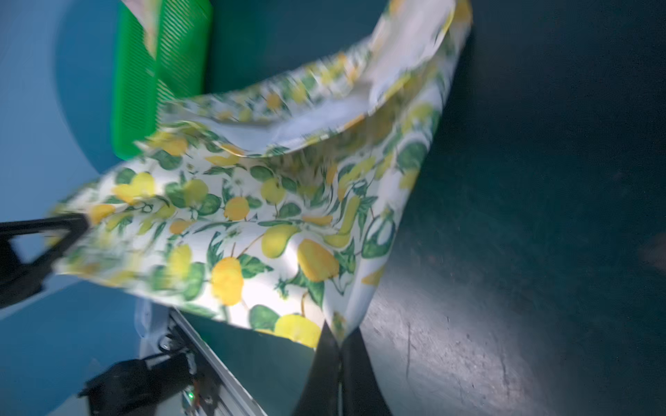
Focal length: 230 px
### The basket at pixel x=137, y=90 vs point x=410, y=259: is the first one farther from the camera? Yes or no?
yes

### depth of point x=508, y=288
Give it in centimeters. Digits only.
18.4

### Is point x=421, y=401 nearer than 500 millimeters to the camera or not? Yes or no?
yes

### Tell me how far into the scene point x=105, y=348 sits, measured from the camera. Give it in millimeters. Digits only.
611

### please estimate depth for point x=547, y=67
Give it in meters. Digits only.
0.176

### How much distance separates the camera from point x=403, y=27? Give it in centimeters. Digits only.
20.8

